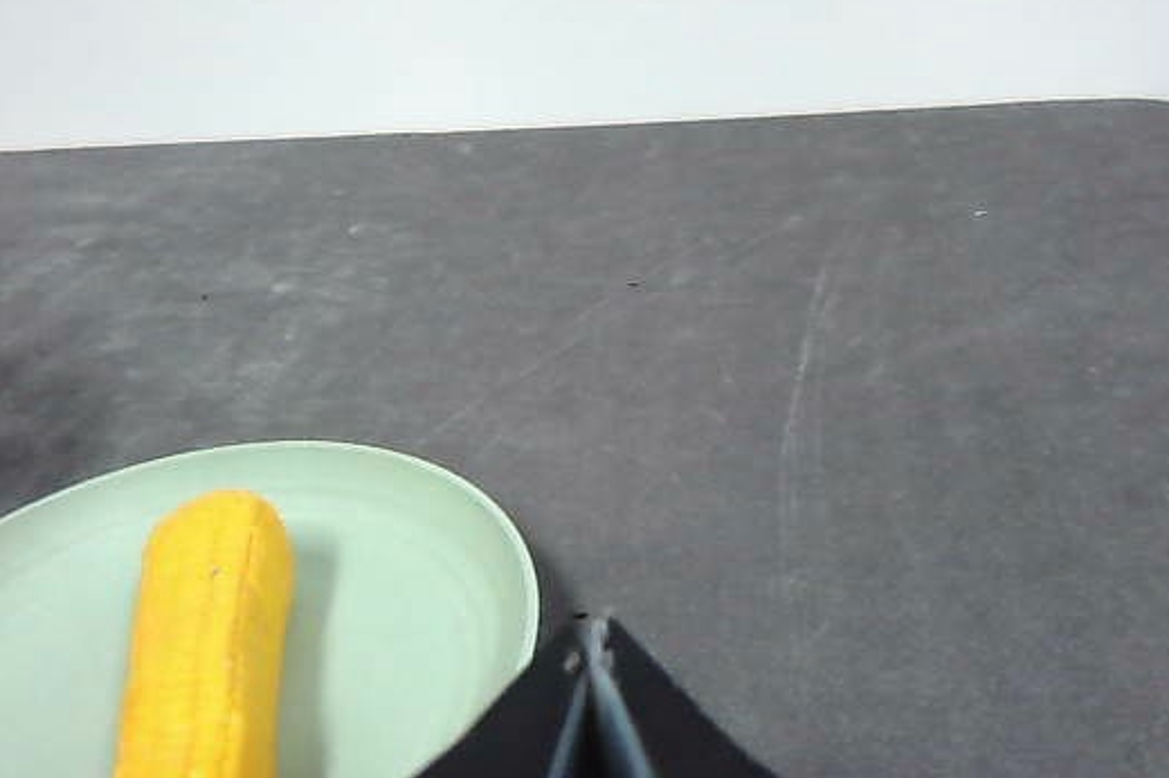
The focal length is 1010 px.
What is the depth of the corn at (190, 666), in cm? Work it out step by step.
True size ≈ 3.9 cm
Edges: (128, 660), (282, 675)
Apparent size = sqrt((282 - 128)^2 + (675 - 660)^2) = 155 px
Depth = focal length * true size / apparent size = 1010 * 3.9 / 155 = 25.4 cm
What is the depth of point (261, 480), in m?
0.361
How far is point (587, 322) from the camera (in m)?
0.489
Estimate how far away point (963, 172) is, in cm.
62.3
